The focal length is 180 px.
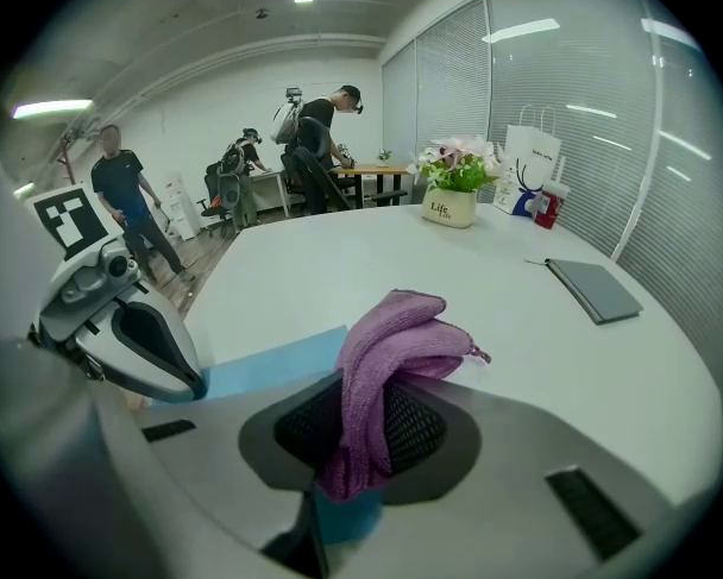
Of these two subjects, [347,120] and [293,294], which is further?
[347,120]

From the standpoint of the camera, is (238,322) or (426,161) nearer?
(238,322)

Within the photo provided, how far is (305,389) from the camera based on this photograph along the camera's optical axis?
0.08m

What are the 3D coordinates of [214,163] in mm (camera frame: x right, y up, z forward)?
(-2593, 2212, 2240)

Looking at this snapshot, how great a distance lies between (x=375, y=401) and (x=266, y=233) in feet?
1.37

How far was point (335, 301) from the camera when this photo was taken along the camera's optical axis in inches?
8.04

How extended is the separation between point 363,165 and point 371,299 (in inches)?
79.92

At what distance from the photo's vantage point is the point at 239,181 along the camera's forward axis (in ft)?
7.36

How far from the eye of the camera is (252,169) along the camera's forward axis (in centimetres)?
231.4

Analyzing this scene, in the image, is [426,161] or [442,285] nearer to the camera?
[442,285]

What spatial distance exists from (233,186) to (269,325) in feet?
10.92

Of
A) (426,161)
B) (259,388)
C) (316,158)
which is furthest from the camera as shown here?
(316,158)

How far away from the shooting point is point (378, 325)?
10.7 centimetres

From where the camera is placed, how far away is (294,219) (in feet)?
1.45

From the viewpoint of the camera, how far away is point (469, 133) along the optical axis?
3.613 feet

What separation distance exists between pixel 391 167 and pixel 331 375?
1.99m

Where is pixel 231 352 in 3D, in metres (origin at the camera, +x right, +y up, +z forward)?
(-0.131, -0.064, 0.153)

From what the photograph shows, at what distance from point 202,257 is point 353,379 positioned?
3.09 meters

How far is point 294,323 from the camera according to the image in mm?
180

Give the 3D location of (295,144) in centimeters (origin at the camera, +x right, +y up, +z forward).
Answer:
(-27.5, 60.1, 60.0)

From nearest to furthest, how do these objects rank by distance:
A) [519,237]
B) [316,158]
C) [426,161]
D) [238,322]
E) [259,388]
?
[259,388] → [238,322] → [426,161] → [519,237] → [316,158]

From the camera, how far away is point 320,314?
0.622ft

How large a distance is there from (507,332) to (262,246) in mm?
415
